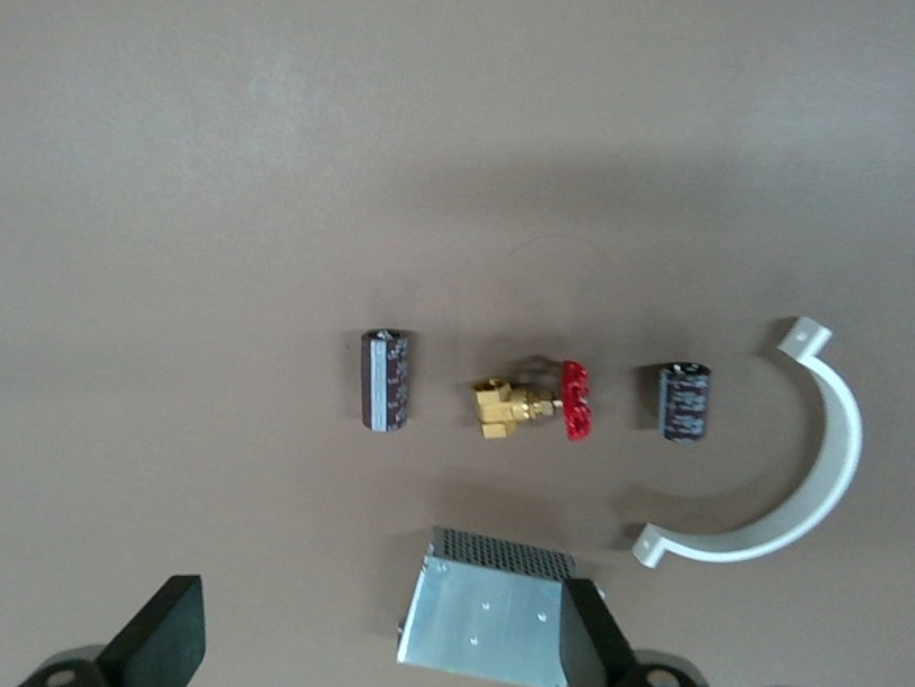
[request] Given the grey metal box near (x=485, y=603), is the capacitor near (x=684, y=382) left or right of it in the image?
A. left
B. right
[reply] B.
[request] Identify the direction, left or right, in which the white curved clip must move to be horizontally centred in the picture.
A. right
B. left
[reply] B.
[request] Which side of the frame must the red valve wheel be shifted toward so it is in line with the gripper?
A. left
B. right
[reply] A.
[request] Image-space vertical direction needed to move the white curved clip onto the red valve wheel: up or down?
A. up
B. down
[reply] A.
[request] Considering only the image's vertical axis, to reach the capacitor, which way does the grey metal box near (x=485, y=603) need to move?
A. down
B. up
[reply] B.
